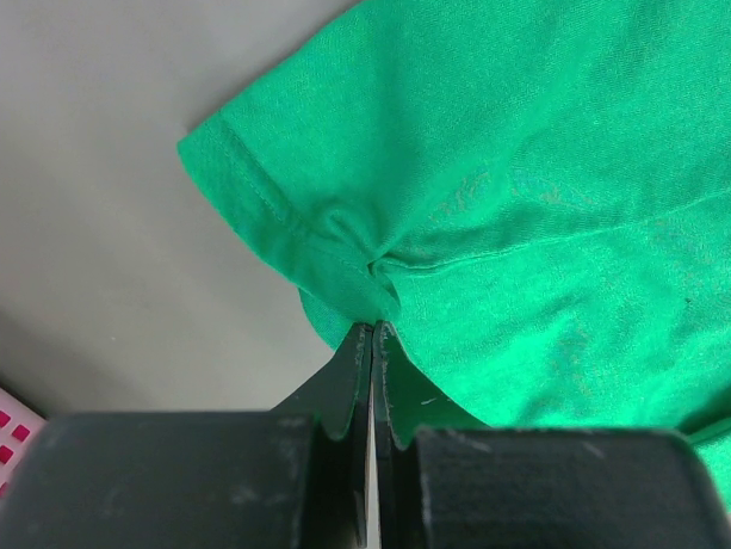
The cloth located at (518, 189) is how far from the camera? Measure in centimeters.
Seen from the camera, the cloth located at (518, 189) lies at a depth of 16 cm.
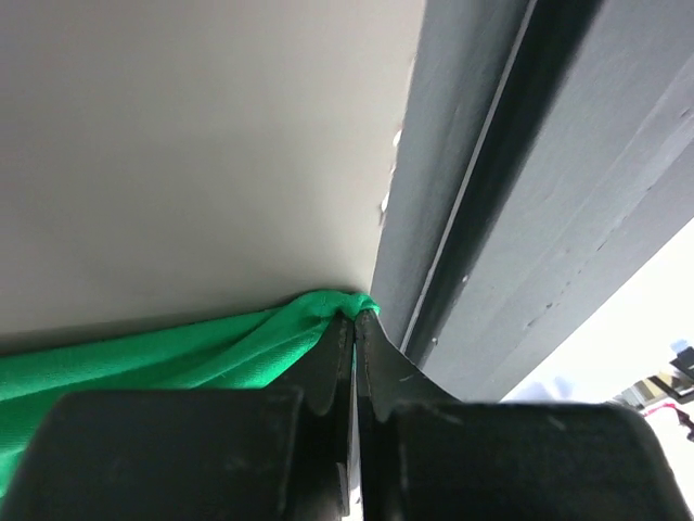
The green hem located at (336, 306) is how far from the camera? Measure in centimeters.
Seen from the camera, the green hem located at (336, 306) lies at a depth of 14 cm.
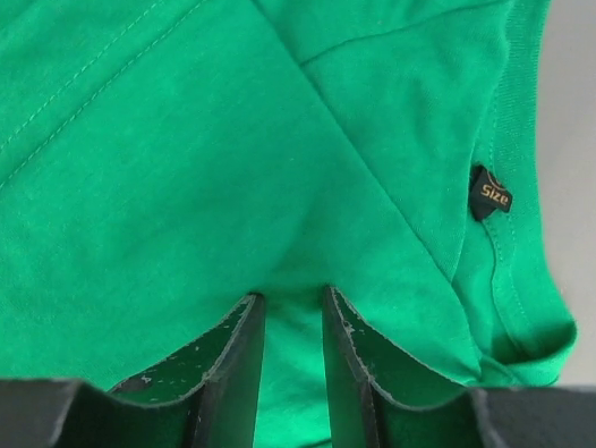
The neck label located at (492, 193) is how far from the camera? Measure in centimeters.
Seen from the camera, the neck label located at (492, 193) lies at a depth of 15 cm.
